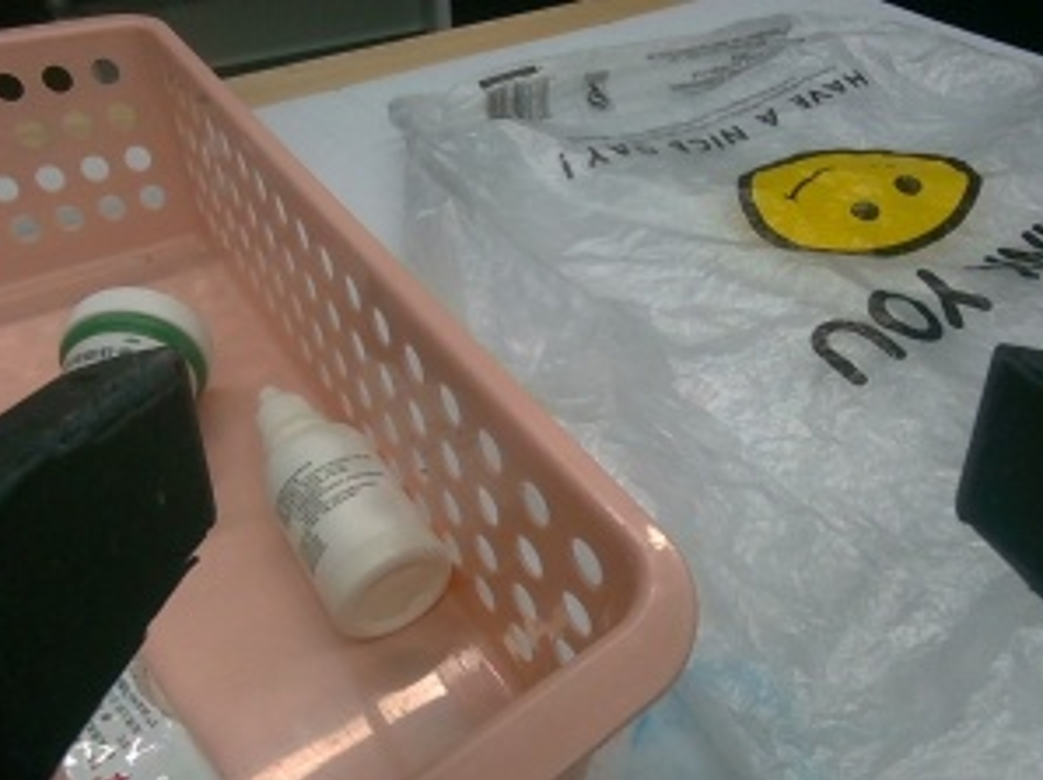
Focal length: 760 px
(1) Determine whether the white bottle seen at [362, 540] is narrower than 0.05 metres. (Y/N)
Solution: Y.
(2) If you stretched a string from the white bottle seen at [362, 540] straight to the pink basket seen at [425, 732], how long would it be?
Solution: 0.046 metres.
